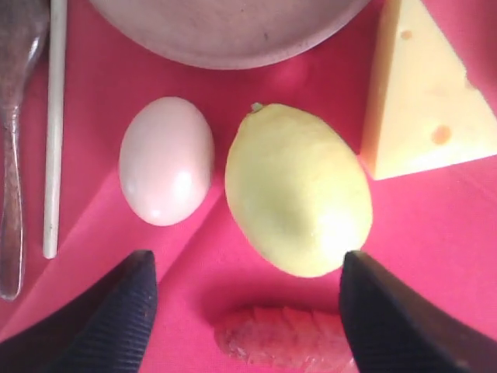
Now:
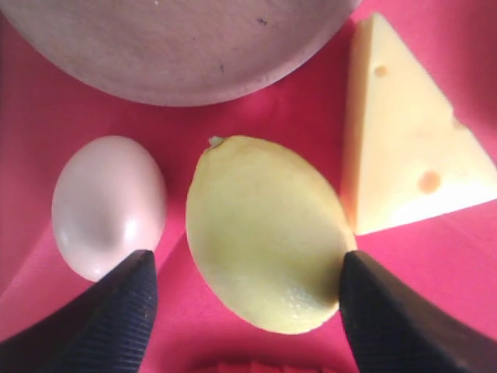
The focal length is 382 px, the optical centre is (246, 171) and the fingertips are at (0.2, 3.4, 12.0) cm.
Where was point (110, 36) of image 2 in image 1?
[170, 10]
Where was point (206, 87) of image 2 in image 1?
[252, 52]
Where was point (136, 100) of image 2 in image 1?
[191, 64]
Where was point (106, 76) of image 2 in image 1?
[166, 43]
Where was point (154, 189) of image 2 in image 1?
[205, 145]
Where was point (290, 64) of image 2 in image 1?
[326, 30]
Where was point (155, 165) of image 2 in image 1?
[206, 125]
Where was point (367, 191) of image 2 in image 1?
[387, 141]
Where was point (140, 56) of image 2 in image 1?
[194, 26]
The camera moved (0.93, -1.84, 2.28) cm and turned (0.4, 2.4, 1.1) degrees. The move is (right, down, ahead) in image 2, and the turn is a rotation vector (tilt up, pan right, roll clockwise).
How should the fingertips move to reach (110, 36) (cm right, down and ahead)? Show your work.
Match in image 1: (170, 10)
Lens distortion: small
With the camera's turn undone = (170, 10) rotated by (-0.4, -2.4, -1.1) degrees = (150, 13)
Disparity in x = 150 - 110 = 40 px
Pixels from centre = 150 - 246 = -96 px
Depth = (focal length × move right - pixels from centre × move ahead) / disparity = (382 × 0.93 - (-96) × 2.28) / 40 = (355.26 - (-218.88)) / 40 = 574.14 / 40 = 14.4 cm
Right of the camera = (x - centre x) × depth / focal length = (110 - 246) × 14.4 / 382 = -5.1 cm
Down from the camera = (y - centre y) × depth / focal length = (36 - 171) × 14.4 / 382 = -5.1 cm
From the fingertips = (right, down, depth) - fingertips = (-5.1, -5.1, 14.4) - (0.2, 3.4, 12.0) = (-5.3, -8.5, 2.4) cm
Between the fingers? no
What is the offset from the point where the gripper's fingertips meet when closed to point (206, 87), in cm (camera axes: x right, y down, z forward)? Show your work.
Match in image 1: (252, 52)
Lens distortion: small
With the camera's turn undone = (252, 52) rotated by (-0.4, -2.4, -1.1) degrees = (234, 55)
Disparity in y = 55 - 87 = -32 px
Pixels from centre = 55 - 171 = -116 px
Depth = (focal length × move down - pixels from centre × move ahead) / disparity = (382 × (-1.84) - (-116) × 2.28) / (-32) = (-702.88 - (-264.48)) / (-32) = -438.4 / (-32) = 13.7 cm
Right of the camera = (x - centre x) × depth / focal length = (206 - 246) × 13.7 / 382 = -1.4 cm
Down from the camera = (y - centre y) × depth / focal length = (87 - 171) × 13.7 / 382 = -3.0 cm
From the fingertips = (right, down, depth) - fingertips = (-1.4, -3.0, 13.7) - (0.2, 3.4, 12.0) = (-1.6, -6.4, 1.7) cm
Between the fingers? no
